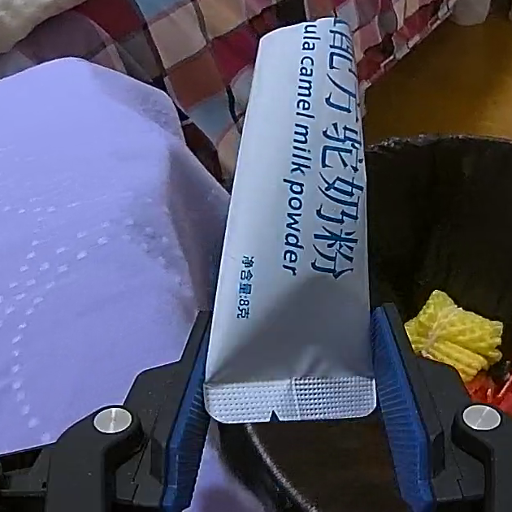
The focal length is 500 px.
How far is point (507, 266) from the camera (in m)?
0.331
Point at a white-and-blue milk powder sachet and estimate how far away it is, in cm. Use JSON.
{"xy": [290, 321], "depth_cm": 10.0}
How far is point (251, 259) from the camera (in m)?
0.102
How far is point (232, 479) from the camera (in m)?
0.121
